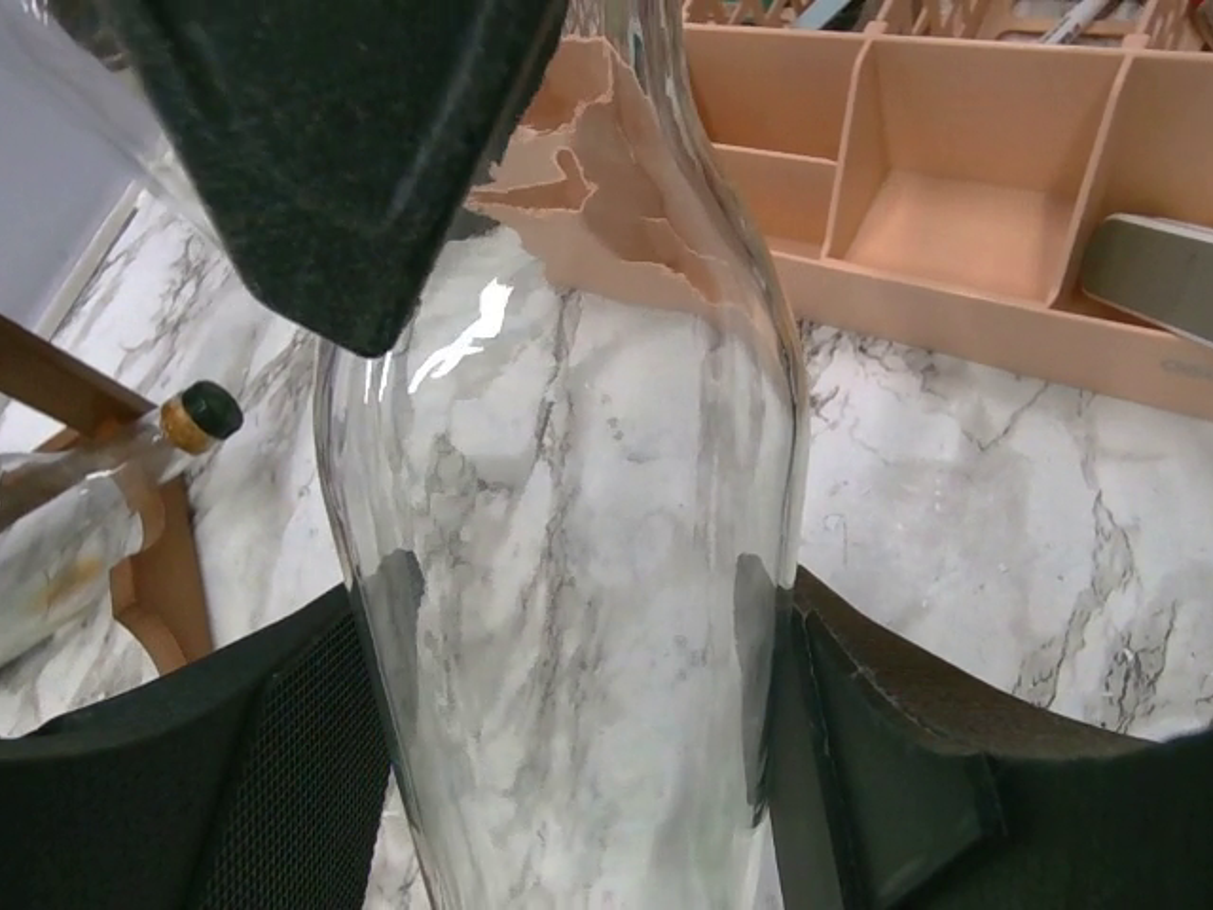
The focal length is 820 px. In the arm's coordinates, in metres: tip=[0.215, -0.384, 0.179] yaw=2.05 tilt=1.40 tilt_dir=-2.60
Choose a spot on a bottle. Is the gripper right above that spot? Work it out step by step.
Bottle: at (561, 446)
Where the gripper would land: (766, 737)
Gap right in the image ≈ 0.025 m (measured parallel to the ground, though from here the point appears left of the landing spot)
Gap up in the image ≈ -0.014 m (measured parallel to the ground, though from here the point appears above the landing spot)
Image right, in the arm's axes = (cos(yaw), sin(yaw)) = (cos(2.05), sin(2.05)) = (-0.461, 0.887)
Image up, in the arm's axes = (-sin(yaw), cos(yaw)) = (-0.887, -0.461)
Move = gap right * image right + gap up * image up = 0.025 * (-0.461, 0.887) + (-0.014) * (-0.887, -0.461) = (0.001, 0.029) m
New position = tip + move = (0.215, -0.384) + (0.001, 0.029) = (0.216, -0.355) m
Distance to move = sqrt(0.001^2 + 0.029^2) = 0.029 m
Lined up (within 0.02 m)? 0.029 >= 0.02, so no
